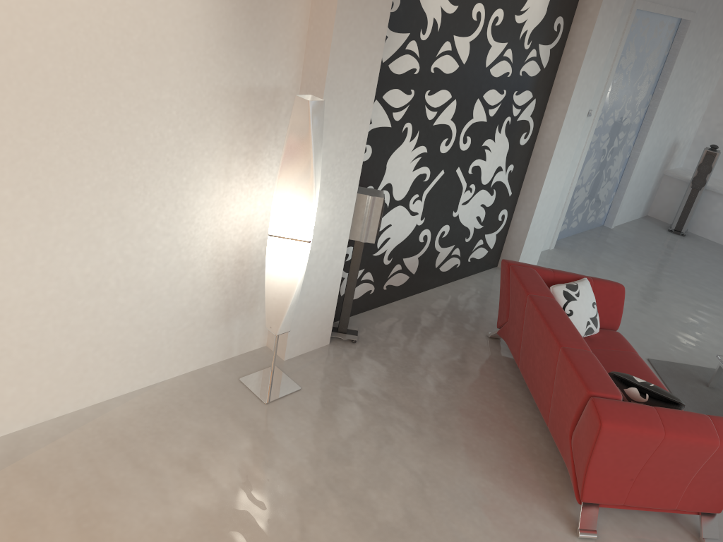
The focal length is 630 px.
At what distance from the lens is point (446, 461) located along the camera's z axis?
11.7 ft

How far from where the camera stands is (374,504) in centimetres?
318

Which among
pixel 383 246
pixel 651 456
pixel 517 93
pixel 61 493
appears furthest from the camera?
pixel 517 93

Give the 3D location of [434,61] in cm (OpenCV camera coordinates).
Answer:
(49, -140, 418)

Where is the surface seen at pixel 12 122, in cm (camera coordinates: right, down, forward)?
(-142, -60, 255)

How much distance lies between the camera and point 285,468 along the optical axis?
329 centimetres

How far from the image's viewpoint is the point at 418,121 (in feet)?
14.2

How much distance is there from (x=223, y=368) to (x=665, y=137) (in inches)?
255

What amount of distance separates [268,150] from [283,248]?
1.96ft

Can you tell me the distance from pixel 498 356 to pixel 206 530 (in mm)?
2551

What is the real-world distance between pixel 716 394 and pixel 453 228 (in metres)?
2.36

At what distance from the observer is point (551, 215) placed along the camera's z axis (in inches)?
238

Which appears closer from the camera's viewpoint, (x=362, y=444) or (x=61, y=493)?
(x=61, y=493)

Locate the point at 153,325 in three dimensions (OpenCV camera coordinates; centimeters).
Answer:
(-116, 31, 351)

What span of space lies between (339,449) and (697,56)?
21.8ft

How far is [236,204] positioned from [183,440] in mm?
1320

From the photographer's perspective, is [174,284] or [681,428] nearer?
[681,428]

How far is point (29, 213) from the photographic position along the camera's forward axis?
276 cm

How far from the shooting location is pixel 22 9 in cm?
240

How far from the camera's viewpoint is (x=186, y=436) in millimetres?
3370

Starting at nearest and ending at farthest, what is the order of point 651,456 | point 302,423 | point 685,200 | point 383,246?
point 651,456 < point 302,423 < point 383,246 < point 685,200

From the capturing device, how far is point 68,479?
117 inches

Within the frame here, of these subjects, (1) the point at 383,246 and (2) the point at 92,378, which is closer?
(2) the point at 92,378
